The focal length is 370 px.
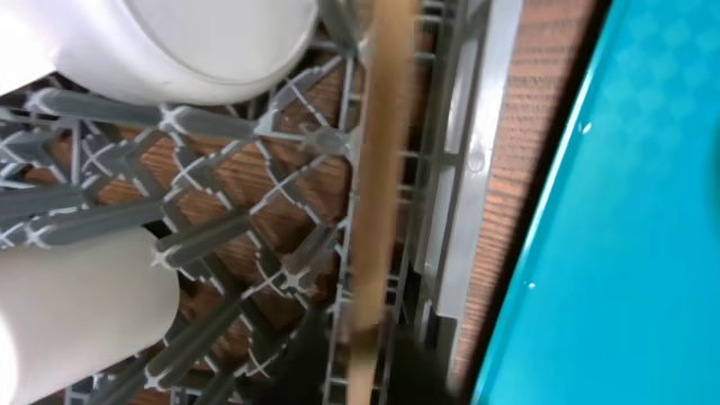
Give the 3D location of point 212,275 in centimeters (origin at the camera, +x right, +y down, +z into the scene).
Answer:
(-9.2, 4.4, 22.6)

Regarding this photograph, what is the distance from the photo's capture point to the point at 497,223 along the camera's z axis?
22.0 cm

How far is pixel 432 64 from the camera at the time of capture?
197 millimetres

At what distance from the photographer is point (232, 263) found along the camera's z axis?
23.5cm

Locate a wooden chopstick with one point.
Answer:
(377, 169)

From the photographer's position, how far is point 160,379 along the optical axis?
18.1cm

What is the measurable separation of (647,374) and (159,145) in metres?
0.336

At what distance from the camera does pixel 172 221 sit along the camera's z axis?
220 mm

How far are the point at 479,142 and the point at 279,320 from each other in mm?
180

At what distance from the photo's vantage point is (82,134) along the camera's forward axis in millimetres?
215

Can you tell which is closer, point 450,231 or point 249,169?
point 450,231

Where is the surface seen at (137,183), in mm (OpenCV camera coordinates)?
(-135, -12, 220)

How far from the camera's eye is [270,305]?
0.776 ft

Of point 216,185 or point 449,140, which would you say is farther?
point 216,185

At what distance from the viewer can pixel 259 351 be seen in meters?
0.216

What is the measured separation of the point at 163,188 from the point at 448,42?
7.43 inches

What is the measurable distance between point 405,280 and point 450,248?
0.096 metres

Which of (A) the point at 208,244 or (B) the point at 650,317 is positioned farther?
(B) the point at 650,317
